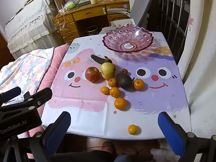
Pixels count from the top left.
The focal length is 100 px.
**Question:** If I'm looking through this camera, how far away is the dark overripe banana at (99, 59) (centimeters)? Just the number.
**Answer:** 51.5

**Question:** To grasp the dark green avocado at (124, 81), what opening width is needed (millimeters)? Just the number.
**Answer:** 72

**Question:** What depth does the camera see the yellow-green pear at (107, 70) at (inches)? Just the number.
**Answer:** 16.6

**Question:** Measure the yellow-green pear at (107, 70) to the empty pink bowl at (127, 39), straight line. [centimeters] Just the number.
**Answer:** 31.6

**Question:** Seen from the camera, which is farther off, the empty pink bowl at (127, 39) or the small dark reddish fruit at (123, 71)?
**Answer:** empty pink bowl

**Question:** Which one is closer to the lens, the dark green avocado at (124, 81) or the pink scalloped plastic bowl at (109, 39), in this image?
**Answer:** dark green avocado

